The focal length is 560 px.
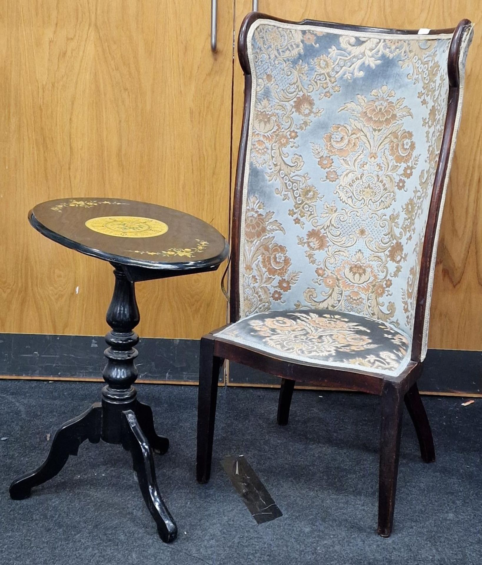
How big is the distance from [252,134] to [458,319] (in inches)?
36.8

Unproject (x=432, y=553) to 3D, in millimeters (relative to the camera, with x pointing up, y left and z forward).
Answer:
(-554, -391, 1152)

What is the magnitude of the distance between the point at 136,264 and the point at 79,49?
992mm

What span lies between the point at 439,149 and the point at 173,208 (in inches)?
34.1

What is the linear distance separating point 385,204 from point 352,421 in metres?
0.68

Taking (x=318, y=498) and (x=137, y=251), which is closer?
(x=137, y=251)

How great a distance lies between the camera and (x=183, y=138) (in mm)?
1721

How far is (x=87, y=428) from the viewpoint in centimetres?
128

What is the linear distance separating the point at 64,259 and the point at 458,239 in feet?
4.08

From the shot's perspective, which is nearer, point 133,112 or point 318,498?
point 318,498

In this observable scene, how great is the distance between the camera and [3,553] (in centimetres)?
109

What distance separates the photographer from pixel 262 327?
1.30 meters

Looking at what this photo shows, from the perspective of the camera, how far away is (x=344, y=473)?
1427 millimetres

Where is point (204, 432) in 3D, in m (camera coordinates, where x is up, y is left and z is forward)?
(-0.35, 0.09, 1.32)

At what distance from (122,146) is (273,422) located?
0.95 meters

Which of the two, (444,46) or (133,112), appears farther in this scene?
(133,112)

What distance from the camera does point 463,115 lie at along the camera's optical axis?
5.50 feet

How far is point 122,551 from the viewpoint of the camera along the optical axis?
112 cm

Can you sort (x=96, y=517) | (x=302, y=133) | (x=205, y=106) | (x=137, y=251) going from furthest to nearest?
(x=205, y=106) > (x=302, y=133) > (x=96, y=517) > (x=137, y=251)

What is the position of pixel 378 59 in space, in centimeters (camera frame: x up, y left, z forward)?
(54, -34, 138)

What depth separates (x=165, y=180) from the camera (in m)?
1.75

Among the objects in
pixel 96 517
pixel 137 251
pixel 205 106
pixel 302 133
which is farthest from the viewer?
pixel 205 106

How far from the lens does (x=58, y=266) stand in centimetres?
181
